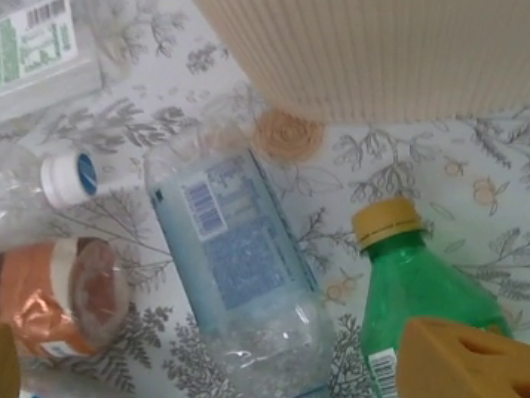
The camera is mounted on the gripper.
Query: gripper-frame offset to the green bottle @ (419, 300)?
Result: right by 8.8cm, down by 9.6cm and forward by 11.7cm
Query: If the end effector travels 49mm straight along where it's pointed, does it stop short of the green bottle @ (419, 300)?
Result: yes
